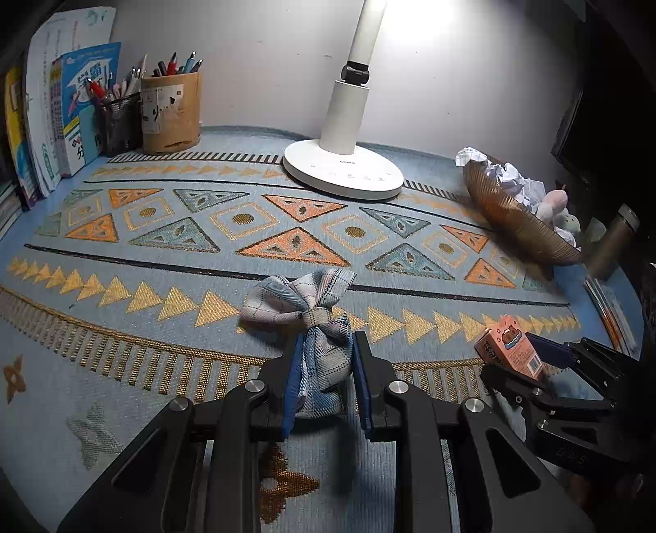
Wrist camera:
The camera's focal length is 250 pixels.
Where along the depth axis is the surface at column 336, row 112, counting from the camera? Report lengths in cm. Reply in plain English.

27.3 cm or so.

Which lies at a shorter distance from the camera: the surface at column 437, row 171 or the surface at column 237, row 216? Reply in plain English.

The surface at column 237, row 216, by the look of it.

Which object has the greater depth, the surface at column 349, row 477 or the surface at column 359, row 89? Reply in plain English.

My answer is the surface at column 359, row 89.

